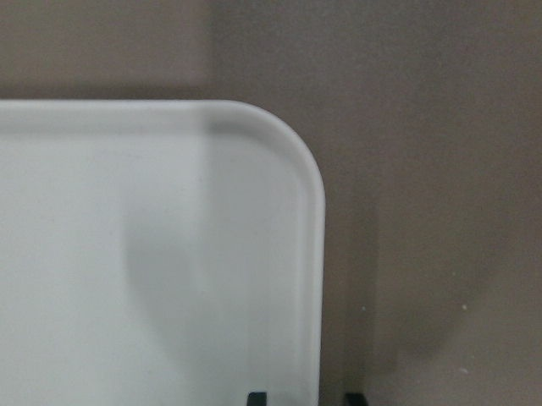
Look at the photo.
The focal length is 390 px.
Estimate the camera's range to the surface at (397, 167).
13.9cm.
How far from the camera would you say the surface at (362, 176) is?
14.1cm.
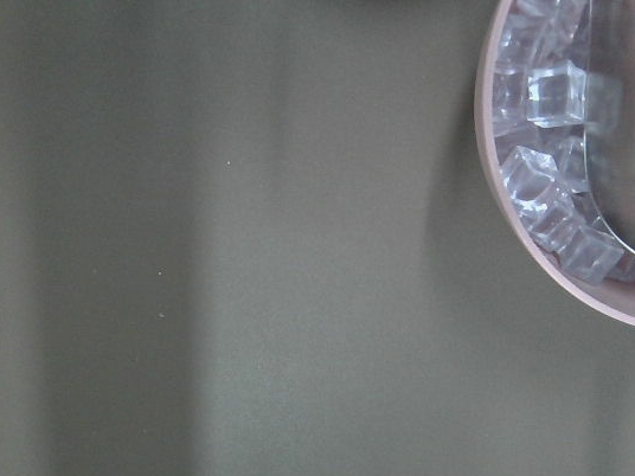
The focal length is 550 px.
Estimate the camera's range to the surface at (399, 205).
31.2cm.
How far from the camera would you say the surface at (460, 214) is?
31.3cm.
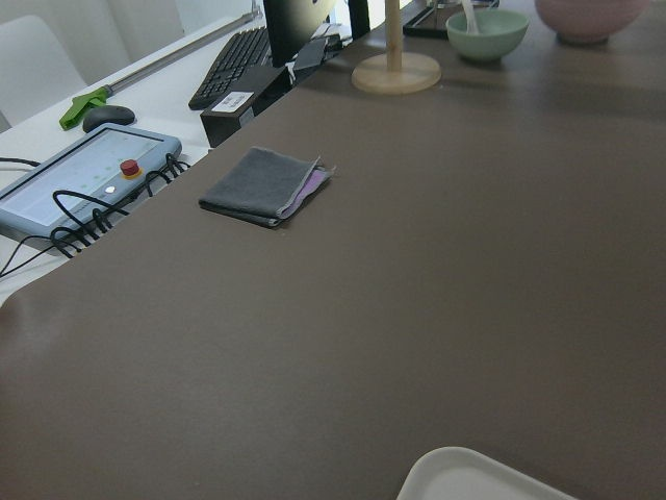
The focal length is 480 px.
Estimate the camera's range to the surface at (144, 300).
49.1cm.
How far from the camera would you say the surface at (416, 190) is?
57.1cm.
